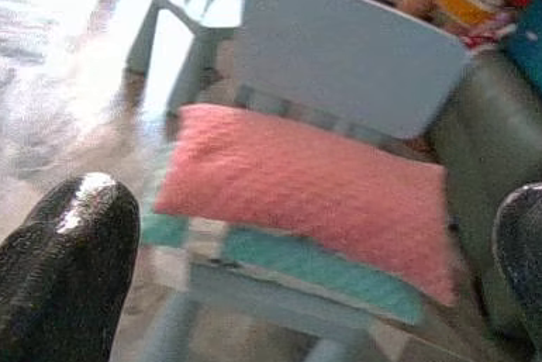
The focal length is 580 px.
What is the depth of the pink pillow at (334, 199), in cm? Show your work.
Actual size ≈ 40.6 cm
Edge pixels: (176, 149), (447, 236)
Apparent size = √((447 − 176)² + (236 − 149)²) = 285 px
Depth = focal length × actual size / apparent size = 580 × 40.6 / 285 = 82.6 cm
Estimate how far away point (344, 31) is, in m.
0.896
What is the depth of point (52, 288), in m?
0.069
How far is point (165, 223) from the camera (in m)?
0.763
